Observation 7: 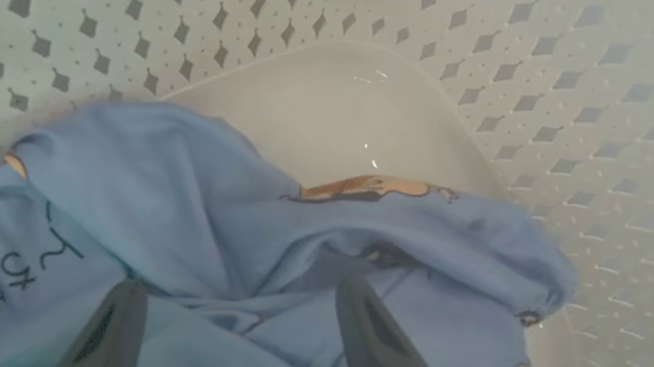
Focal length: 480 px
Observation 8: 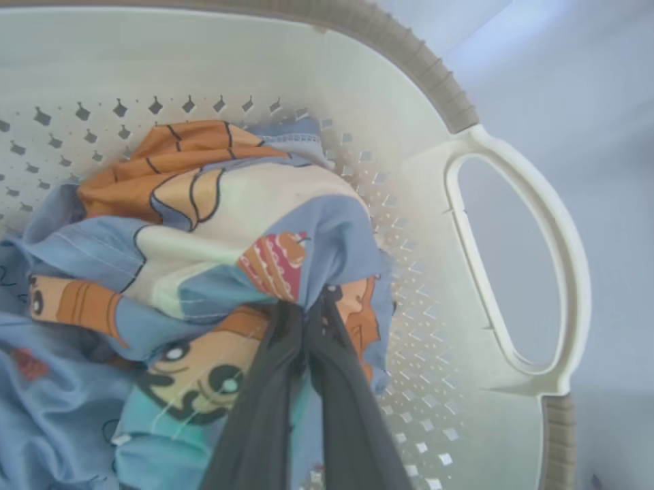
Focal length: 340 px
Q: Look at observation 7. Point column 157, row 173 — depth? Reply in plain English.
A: It's roughly 113mm from the lens.
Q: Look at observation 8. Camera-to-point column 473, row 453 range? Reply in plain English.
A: 152mm, roughly.
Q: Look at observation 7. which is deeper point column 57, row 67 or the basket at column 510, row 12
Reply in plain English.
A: The basket at column 510, row 12 is further away.
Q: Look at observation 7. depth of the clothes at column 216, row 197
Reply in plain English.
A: 125mm or so.
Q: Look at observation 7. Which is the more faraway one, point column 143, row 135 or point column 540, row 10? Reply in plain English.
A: point column 540, row 10
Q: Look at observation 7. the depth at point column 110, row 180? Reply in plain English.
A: Its depth is about 107mm.
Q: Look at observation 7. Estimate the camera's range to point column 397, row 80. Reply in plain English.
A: 170mm from the camera.
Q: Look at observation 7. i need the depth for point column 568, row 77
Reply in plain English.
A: Its depth is about 143mm.
